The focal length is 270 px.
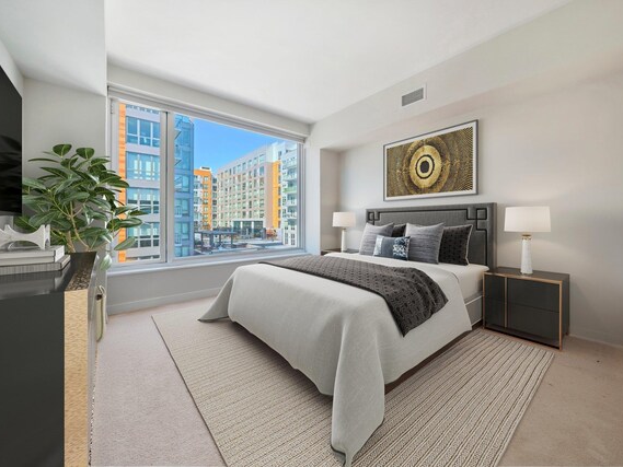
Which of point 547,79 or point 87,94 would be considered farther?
point 87,94

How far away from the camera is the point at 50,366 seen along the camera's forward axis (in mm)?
833

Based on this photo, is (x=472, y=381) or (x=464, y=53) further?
(x=464, y=53)

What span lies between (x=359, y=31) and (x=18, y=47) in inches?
104

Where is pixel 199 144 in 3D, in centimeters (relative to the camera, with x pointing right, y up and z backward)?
(-158, 127, -396)

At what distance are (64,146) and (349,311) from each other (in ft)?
9.19

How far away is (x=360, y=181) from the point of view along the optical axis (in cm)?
453

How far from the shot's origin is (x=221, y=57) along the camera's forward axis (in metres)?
2.90

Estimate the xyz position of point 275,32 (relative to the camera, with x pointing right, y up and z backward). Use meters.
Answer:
(-0.32, 1.84, -2.51)

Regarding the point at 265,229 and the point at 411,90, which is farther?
the point at 265,229

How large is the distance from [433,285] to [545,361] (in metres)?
1.04

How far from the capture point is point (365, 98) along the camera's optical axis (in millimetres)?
3793

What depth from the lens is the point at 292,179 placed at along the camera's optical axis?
198 inches

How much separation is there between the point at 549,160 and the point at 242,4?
307 cm

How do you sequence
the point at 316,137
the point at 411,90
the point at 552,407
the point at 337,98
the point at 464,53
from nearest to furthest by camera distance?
the point at 552,407
the point at 464,53
the point at 411,90
the point at 337,98
the point at 316,137

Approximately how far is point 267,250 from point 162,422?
129 inches

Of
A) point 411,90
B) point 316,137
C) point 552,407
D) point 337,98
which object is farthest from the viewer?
point 316,137

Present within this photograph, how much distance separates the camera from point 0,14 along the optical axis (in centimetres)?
171

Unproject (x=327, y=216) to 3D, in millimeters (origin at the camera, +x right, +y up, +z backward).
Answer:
(303, 312, -4815)

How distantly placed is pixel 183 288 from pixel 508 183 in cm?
405

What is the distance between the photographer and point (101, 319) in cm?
246

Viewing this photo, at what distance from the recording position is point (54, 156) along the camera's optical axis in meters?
2.66

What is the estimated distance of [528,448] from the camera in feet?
4.00
